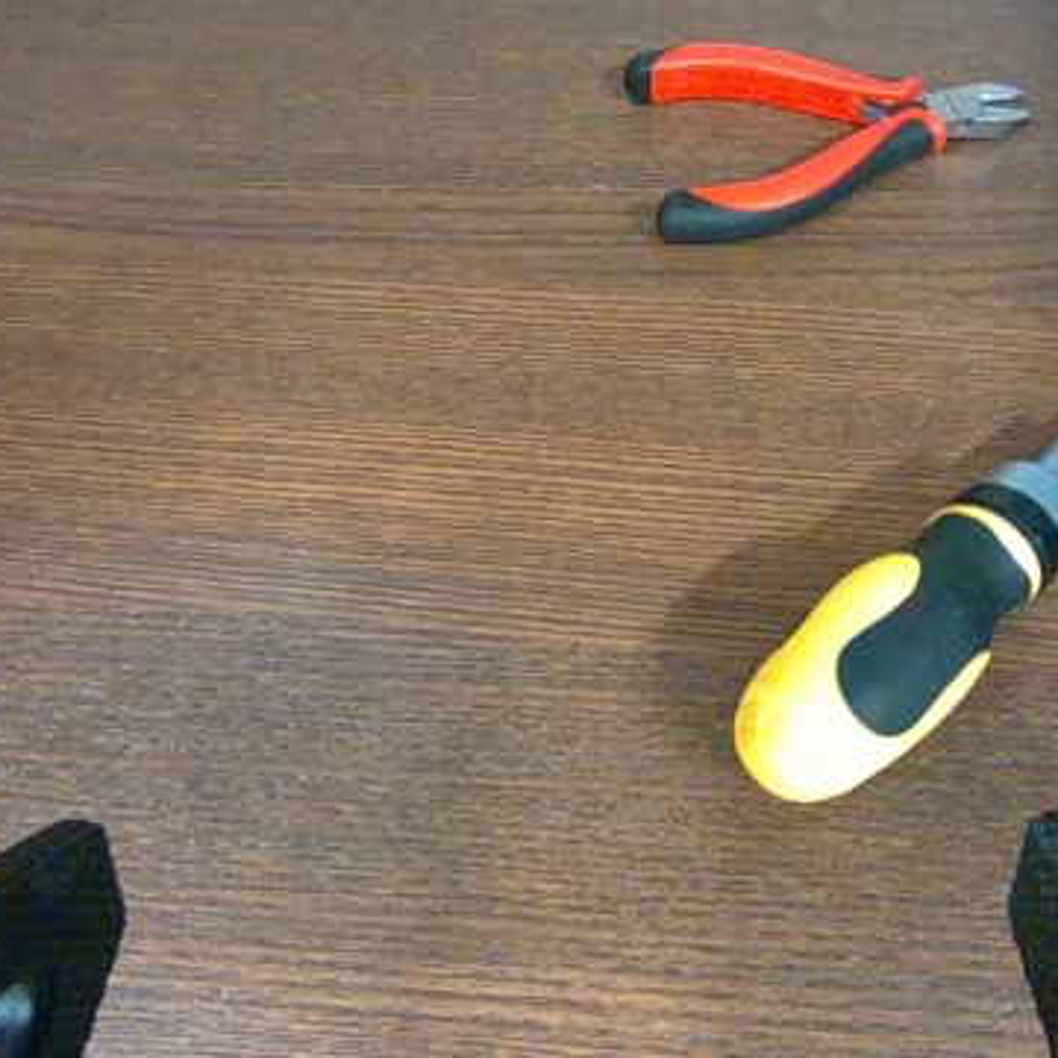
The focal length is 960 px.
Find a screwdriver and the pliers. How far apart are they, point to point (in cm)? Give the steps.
Screwdriver: at (880, 662), depth ≈ 16.3 cm
Pliers: at (912, 119), depth ≈ 25.2 cm
Offset in the image plane ≈ 13.7 cm
Depth offset = 25.2 − 16.3 = 8.9 cm
Total distance = √(offset in the image plane² + depth offset²) = √(13.7² + 8.9²) = 16.3 cm
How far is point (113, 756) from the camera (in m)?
0.191
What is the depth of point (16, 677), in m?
0.199
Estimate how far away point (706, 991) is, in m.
0.168
